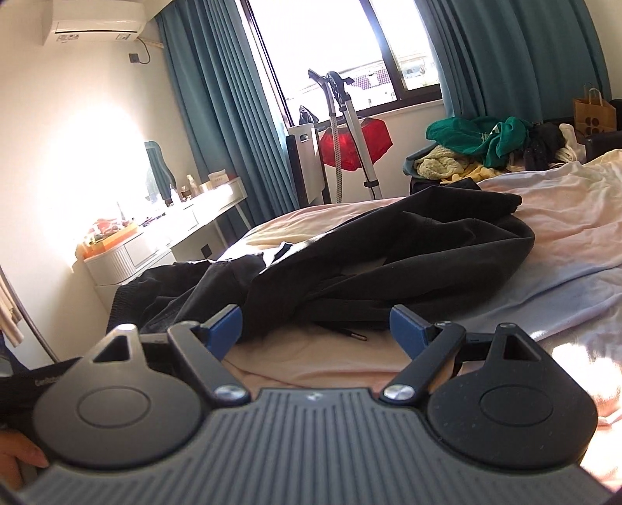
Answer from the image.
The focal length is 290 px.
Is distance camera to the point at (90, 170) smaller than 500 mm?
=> No
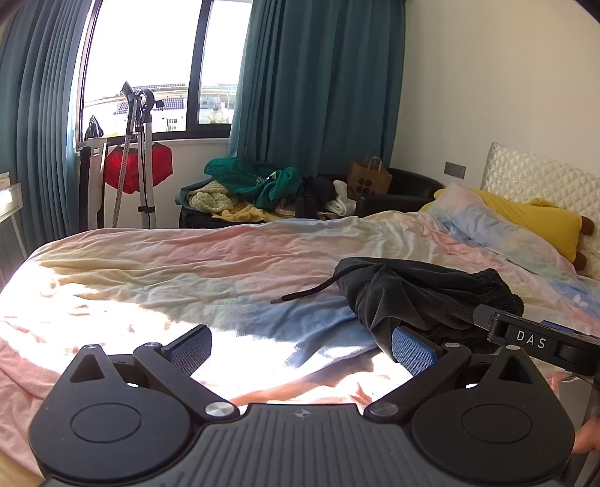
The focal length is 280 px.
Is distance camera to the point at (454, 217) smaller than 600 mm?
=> No
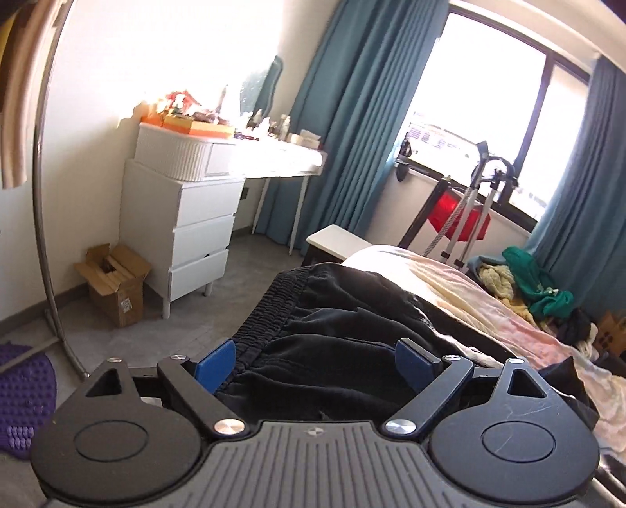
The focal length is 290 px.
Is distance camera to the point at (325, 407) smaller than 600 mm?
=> Yes
